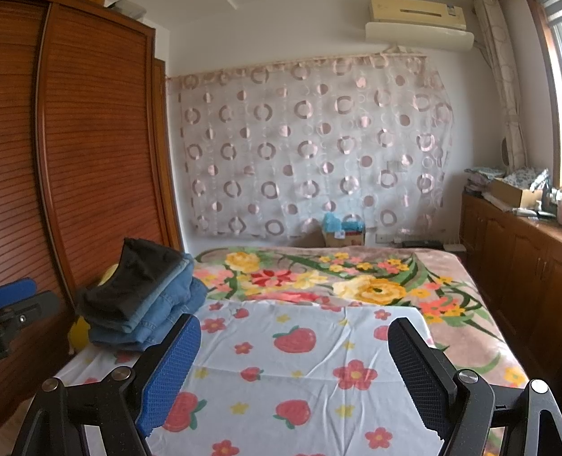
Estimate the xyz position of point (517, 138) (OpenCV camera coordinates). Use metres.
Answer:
(1.670, -0.675, 1.362)

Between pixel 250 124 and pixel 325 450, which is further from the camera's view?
pixel 250 124

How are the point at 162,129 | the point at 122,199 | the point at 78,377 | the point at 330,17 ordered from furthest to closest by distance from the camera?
the point at 162,129 > the point at 330,17 > the point at 122,199 > the point at 78,377

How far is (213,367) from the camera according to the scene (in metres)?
0.414

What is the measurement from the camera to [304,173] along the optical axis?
2.149 metres

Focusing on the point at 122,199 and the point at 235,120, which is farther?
the point at 235,120

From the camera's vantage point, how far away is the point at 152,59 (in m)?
1.204

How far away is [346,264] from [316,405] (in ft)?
3.657

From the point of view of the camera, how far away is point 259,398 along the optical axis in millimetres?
345

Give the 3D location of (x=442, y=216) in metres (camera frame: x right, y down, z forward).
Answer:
(1.292, -0.111, 1.958)

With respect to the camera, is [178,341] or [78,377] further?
[78,377]

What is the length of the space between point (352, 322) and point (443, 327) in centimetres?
52.9

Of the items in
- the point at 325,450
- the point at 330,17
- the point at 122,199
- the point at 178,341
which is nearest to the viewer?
the point at 178,341

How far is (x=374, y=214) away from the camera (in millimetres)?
2108

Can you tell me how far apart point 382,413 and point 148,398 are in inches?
13.67

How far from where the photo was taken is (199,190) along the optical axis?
235.4cm

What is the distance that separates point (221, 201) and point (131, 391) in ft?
7.695

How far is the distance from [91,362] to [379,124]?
2.145 metres

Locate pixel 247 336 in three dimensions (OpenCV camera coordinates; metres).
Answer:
(-0.065, 0.205, 0.495)

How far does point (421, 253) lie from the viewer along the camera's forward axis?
1.414 metres

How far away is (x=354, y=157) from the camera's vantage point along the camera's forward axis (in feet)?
6.681

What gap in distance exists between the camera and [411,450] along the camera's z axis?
0.726 feet

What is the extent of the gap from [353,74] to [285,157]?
0.866 m
